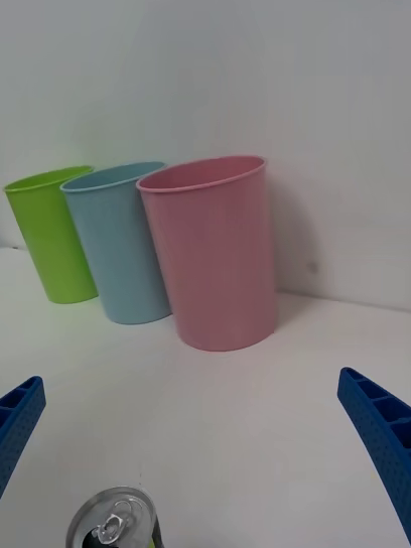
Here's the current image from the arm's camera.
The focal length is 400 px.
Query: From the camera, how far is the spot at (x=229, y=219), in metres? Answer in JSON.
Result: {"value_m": 0.443}
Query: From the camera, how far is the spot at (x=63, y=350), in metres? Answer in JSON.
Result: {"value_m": 0.585}
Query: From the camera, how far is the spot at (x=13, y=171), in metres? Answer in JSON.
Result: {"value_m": 0.956}
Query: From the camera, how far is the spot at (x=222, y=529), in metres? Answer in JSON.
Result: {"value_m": 0.312}
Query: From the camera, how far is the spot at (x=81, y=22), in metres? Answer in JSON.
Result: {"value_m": 0.635}
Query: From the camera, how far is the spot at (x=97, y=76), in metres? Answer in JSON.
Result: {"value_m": 0.667}
